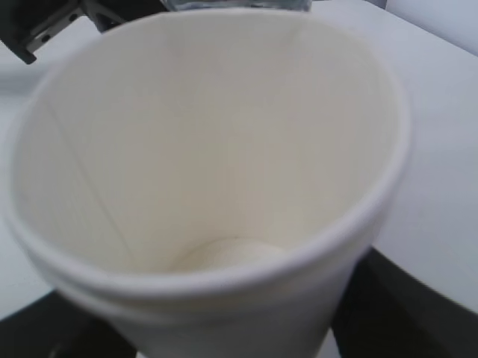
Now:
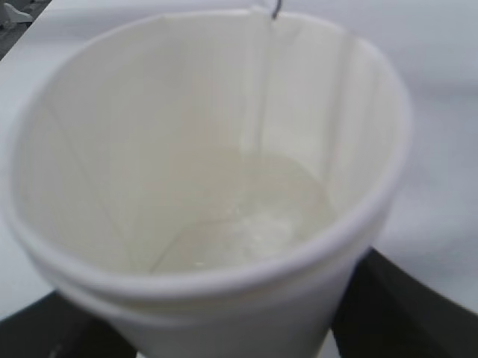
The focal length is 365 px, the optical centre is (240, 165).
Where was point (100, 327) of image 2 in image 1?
on the gripper
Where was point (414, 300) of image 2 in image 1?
on the gripper
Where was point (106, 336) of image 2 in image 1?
on the gripper
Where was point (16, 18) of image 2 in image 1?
out of view
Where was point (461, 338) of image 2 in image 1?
on the gripper
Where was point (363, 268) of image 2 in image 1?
on the gripper
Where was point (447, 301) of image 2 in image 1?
on the gripper
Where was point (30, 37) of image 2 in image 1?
out of view
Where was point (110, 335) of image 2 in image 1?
on the gripper
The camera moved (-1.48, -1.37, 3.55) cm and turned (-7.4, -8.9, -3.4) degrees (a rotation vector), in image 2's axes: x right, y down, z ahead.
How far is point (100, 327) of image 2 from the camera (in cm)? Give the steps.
Same point in image 1: it moves with the camera, so can't triangulate
Depth ≈ 7.5 cm
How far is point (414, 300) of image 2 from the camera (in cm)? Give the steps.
Same point in image 1: it moves with the camera, so can't triangulate
Depth ≈ 7.3 cm
